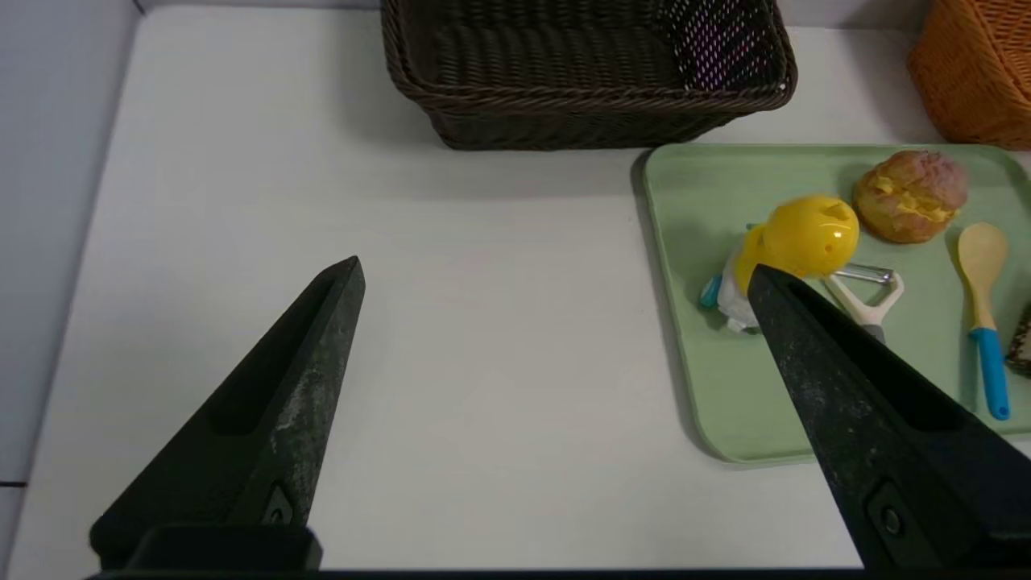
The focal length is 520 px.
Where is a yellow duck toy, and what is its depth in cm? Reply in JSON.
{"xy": [803, 242], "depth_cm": 31.2}
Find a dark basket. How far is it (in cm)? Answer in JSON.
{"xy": [527, 73], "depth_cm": 47.0}
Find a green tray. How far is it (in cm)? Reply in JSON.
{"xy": [718, 186], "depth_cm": 45.2}
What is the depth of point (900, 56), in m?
0.55
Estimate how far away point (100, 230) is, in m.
0.39
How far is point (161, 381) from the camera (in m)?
0.35
